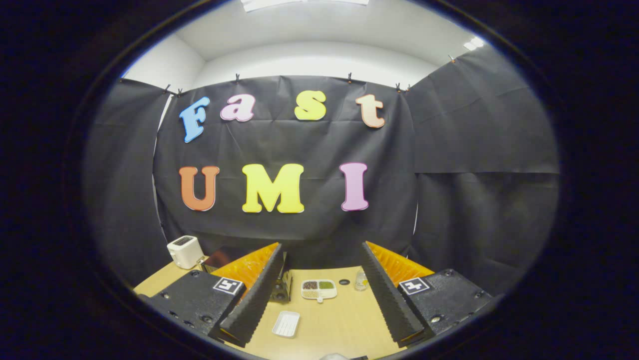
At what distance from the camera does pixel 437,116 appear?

Relative to the camera, pixel 437,116 sits at a depth of 665 millimeters.

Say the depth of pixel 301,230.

Measured from the camera, pixel 301,230 is 875 millimeters away.

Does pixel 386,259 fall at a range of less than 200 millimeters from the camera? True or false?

True

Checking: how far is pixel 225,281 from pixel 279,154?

The distance of pixel 225,281 from pixel 279,154 is about 882 millimeters.

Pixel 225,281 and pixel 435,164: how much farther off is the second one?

Behind pixel 225,281, at a greater camera distance, sits pixel 435,164, by 662 millimeters.

